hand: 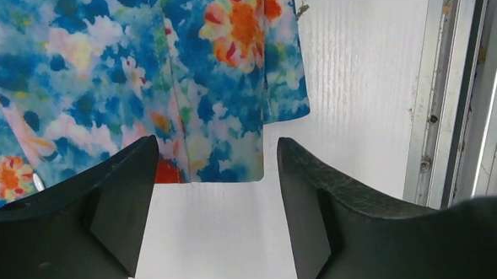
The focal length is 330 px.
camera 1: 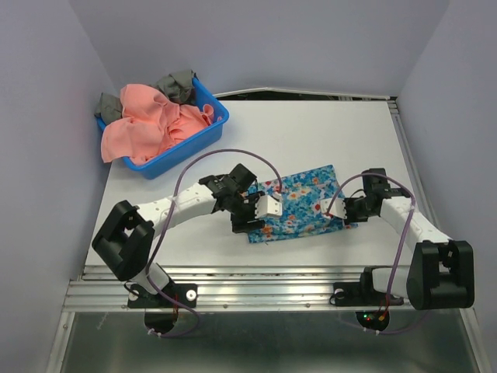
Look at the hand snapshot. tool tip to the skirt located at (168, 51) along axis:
3.9 cm
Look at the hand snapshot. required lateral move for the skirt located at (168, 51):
left
